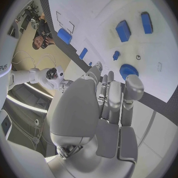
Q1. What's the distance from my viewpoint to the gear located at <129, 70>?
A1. 4.7 in

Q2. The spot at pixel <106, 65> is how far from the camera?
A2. 8.5 in

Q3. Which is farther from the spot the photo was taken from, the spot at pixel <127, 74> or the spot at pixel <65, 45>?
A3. the spot at pixel <65, 45>

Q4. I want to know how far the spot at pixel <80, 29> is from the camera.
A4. 4.6 in

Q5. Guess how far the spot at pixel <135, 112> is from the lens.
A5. 23.0 in

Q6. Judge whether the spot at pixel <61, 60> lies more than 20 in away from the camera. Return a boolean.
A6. true

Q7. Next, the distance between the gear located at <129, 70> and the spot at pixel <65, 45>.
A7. 16.0 in

